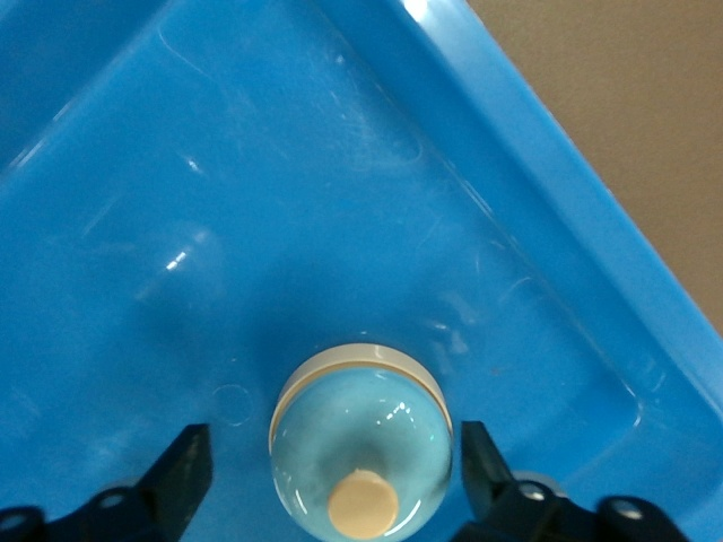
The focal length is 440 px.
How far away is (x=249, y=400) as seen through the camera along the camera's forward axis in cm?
16.1

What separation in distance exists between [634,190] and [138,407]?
19.3 centimetres

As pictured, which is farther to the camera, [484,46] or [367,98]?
[367,98]

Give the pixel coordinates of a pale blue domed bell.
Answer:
[362,436]

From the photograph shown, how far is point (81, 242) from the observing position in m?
0.15

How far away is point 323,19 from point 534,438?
16.4 centimetres

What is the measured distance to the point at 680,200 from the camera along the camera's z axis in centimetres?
15.0

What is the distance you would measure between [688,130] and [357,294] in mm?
124

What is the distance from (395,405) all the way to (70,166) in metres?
0.13

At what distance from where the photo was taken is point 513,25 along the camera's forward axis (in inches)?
5.46

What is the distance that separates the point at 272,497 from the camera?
0.17m

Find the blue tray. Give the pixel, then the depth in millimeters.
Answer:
[542,146], 115 millimeters

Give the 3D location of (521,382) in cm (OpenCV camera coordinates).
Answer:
(5.8, 4.0, 15.9)

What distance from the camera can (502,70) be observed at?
0.366ft

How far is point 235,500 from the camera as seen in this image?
169 millimetres

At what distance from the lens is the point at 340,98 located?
14.0 centimetres

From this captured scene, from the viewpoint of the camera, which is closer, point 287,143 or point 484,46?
point 484,46

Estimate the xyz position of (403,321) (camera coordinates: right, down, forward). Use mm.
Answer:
(14, 17, 155)
